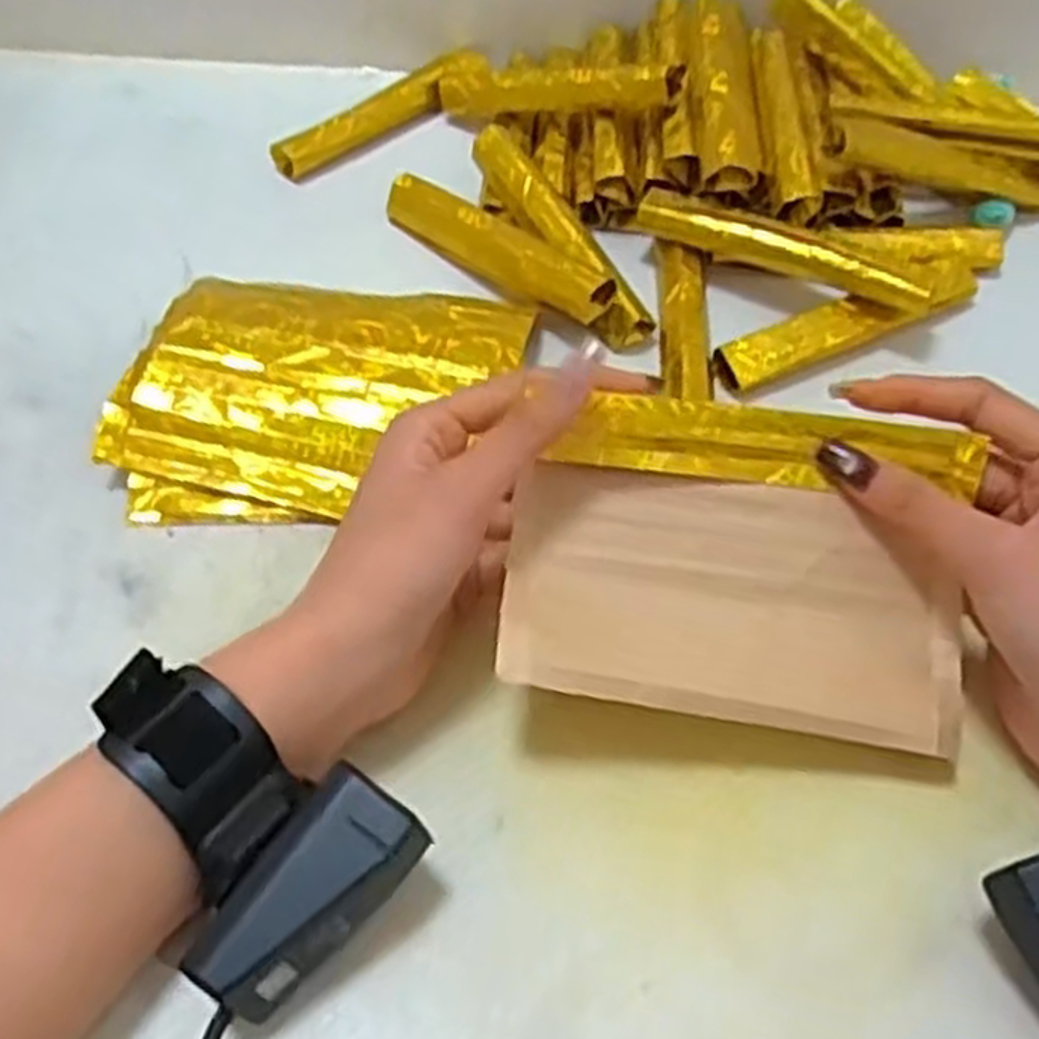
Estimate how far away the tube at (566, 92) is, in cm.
55.6
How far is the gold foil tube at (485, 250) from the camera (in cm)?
50.6
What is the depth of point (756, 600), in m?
0.355
